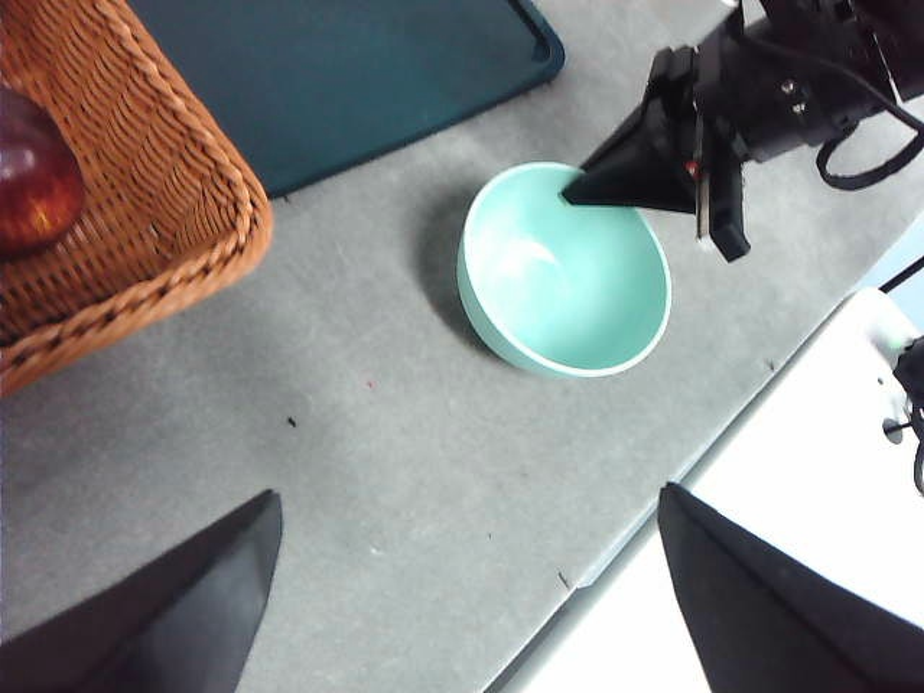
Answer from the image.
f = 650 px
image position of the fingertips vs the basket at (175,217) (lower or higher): Lower
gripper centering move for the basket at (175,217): Left: 136 millimetres, up: 22 millimetres
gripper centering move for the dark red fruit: Left: 165 millimetres, up: 44 millimetres
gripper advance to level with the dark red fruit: 145 millimetres
